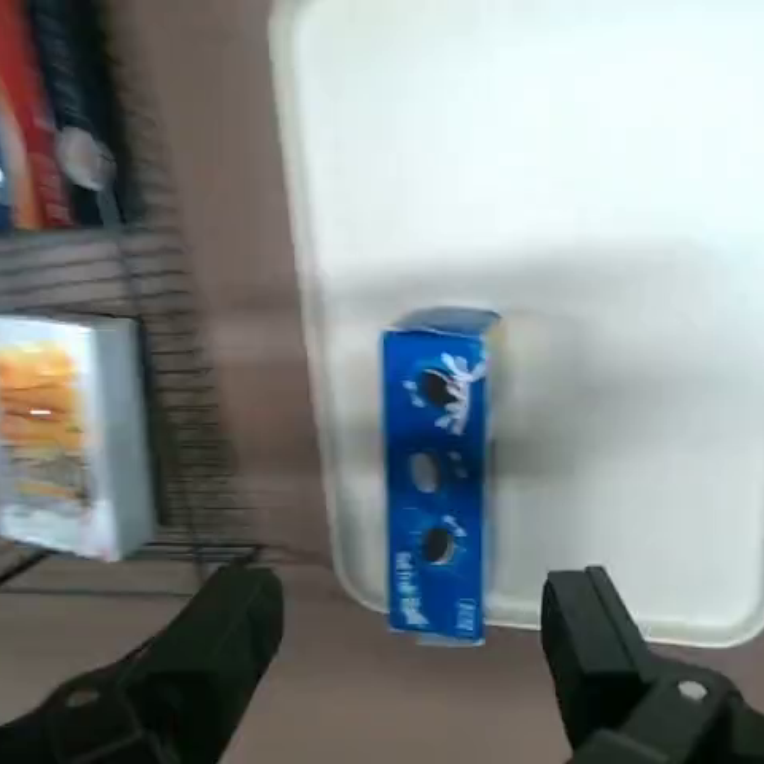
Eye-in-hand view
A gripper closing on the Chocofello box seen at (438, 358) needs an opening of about 0.05 m.
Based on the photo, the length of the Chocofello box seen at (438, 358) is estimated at 0.18 m.
